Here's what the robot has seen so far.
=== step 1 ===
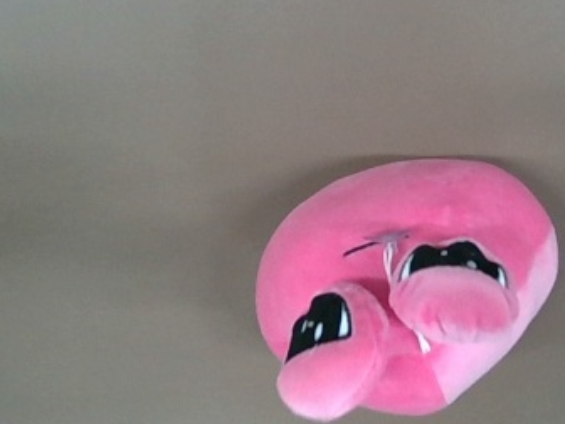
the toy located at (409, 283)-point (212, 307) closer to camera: the toy located at (409, 283)
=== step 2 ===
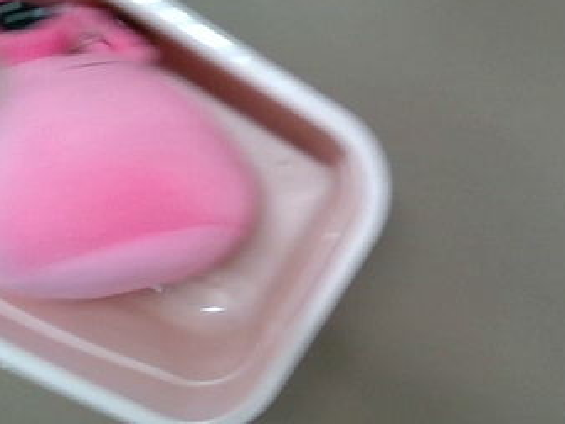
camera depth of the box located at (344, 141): 47.7 centimeters
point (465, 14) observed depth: 52.0 centimeters
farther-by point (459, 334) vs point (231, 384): 7.9 centimeters
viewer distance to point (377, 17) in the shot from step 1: 40.9 centimeters
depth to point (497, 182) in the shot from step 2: 54.5 centimeters
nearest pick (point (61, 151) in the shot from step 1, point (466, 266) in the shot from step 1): point (466, 266) in the shot from step 1
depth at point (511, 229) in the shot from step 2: 55.2 centimeters
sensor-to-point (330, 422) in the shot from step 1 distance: 52.3 centimeters
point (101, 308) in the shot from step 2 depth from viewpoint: 53.2 centimeters
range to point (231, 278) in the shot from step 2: 55.3 centimeters
